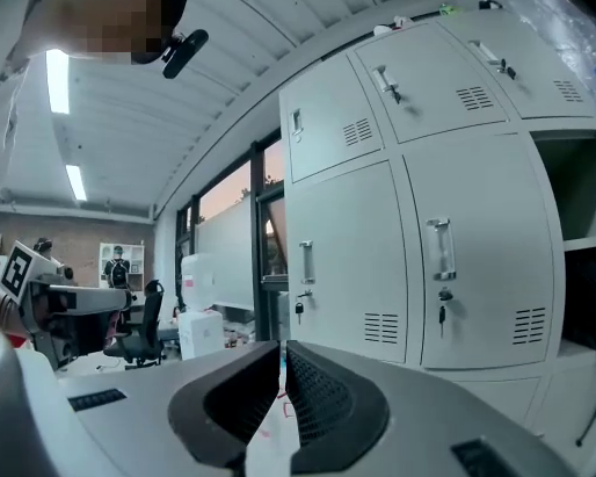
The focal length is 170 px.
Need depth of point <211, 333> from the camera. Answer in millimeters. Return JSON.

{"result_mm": 1119}

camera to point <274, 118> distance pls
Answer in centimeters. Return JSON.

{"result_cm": 155.6}

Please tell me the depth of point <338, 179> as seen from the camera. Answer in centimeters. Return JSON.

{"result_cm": 41.6}

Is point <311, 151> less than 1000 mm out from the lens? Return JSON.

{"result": true}

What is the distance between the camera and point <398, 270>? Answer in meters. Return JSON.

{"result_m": 0.312}

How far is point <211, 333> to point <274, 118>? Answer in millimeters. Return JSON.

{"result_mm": 1990}

